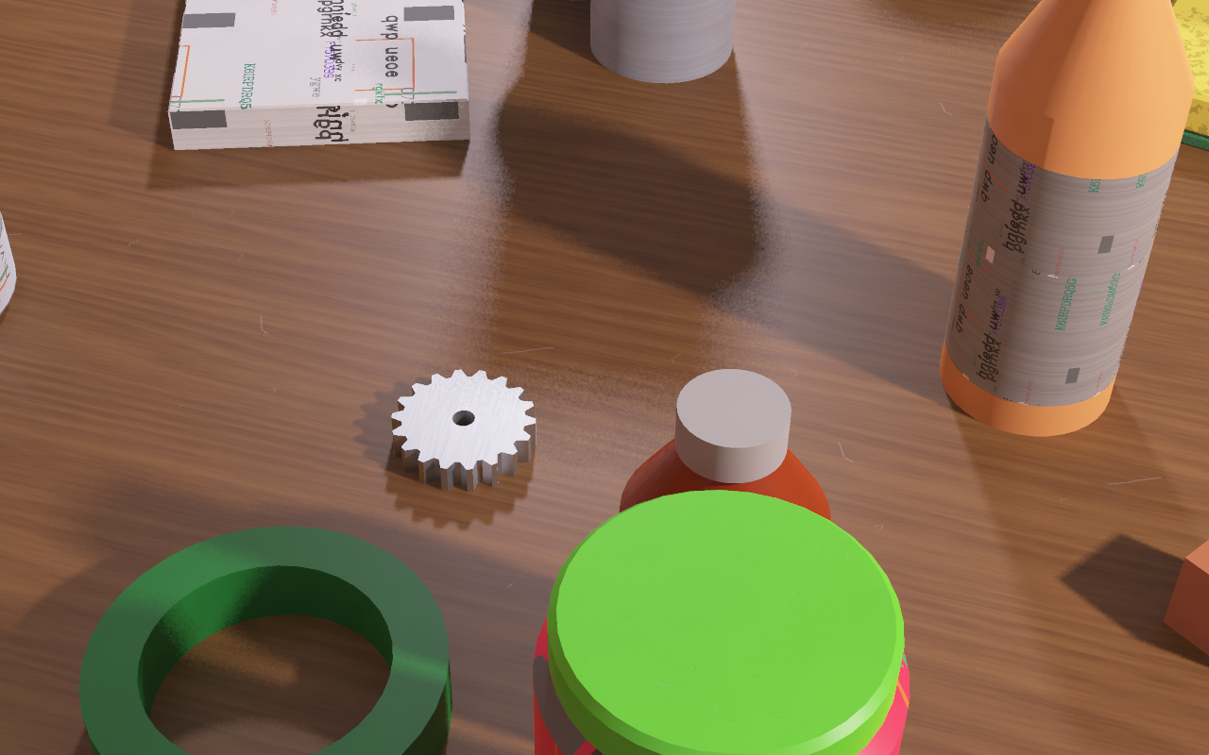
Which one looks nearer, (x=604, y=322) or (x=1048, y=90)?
(x=1048, y=90)

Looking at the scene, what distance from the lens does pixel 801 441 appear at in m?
0.657

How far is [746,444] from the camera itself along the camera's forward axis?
47.0 centimetres

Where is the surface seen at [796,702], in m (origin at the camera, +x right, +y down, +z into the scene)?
(0.041, 0.070, 0.394)

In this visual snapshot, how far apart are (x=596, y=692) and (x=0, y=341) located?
14.98 inches

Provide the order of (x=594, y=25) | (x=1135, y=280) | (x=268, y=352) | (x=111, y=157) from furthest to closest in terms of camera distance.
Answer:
(x=594, y=25) > (x=111, y=157) > (x=268, y=352) > (x=1135, y=280)

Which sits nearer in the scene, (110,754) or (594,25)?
(110,754)

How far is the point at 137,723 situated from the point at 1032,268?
321 mm

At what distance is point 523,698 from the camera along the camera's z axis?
22.51 inches

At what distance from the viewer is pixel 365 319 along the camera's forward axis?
0.703m

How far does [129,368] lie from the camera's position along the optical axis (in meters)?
0.681

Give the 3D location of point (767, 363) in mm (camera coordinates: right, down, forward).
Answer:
(61, -5, 687)

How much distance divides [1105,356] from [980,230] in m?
0.066

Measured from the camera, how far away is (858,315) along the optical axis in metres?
0.708

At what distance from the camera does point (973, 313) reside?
0.643 meters

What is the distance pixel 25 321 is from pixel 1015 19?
1.549 feet

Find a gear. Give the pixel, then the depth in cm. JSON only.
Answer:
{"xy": [464, 430], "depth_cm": 64.3}

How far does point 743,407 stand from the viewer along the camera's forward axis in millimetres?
480
